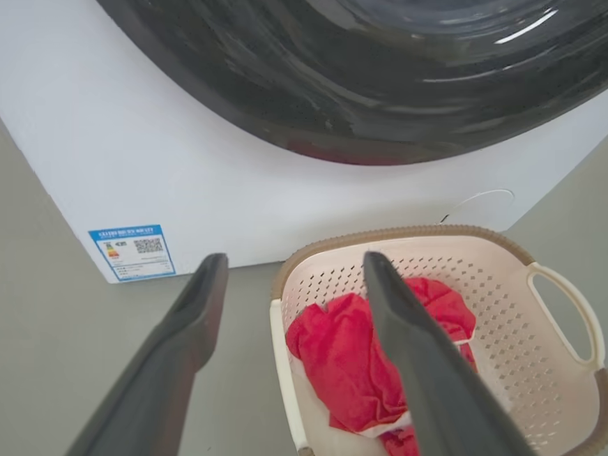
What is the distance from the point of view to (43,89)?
0.800ft

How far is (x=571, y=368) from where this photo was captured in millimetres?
345

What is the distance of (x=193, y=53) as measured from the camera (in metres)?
0.211

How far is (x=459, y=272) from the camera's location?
0.448m

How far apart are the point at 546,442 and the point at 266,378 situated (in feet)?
1.024

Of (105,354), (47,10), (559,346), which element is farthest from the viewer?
(105,354)

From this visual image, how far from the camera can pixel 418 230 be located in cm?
40.1

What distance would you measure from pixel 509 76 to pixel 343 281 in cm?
28.4

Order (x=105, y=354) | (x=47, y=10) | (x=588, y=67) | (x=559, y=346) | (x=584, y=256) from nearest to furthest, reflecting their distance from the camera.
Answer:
1. (x=47, y=10)
2. (x=588, y=67)
3. (x=559, y=346)
4. (x=105, y=354)
5. (x=584, y=256)

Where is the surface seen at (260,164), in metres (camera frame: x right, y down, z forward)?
(-0.044, -0.063, 0.344)

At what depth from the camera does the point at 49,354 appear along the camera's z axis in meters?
0.439

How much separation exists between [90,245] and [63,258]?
168mm

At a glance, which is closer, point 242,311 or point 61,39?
point 61,39

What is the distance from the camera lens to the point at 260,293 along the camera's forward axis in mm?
512

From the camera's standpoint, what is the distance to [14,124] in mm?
263

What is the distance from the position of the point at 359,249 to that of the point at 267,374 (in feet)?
0.672

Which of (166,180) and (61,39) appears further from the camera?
(166,180)

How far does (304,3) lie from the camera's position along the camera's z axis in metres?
0.217

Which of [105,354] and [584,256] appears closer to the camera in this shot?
[105,354]

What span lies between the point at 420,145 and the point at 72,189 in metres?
0.329

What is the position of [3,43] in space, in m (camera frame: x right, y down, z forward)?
(-0.193, -0.119, 0.214)

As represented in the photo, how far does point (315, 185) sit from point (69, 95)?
236mm

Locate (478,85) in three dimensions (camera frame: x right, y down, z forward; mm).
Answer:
(145, -119, 289)
